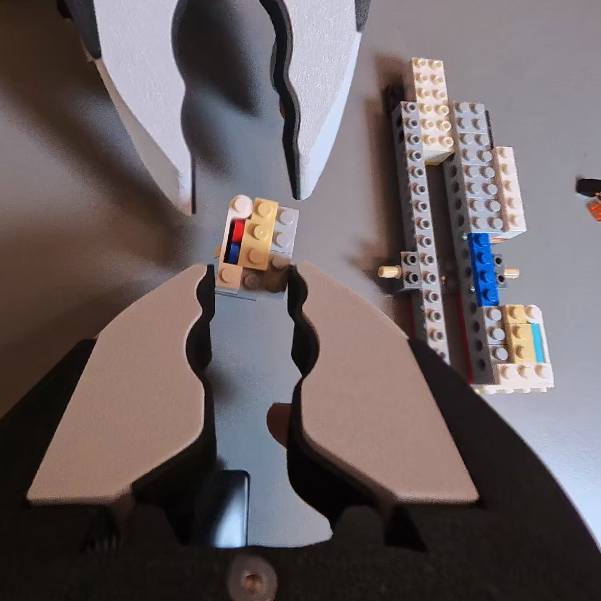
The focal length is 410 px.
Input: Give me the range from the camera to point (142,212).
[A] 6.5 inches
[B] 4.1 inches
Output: A
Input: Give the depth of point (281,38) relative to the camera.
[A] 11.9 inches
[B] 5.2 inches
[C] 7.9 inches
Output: B
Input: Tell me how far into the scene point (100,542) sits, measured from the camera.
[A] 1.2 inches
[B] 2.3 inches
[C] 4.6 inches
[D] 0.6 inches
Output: B
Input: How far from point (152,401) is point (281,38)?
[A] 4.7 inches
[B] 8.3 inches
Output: A
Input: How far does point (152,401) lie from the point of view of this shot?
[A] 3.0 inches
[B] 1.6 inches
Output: A
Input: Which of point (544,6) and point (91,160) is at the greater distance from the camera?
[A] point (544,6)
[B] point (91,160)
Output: A
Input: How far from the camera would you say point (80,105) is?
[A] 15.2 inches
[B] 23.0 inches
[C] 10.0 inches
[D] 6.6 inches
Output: D
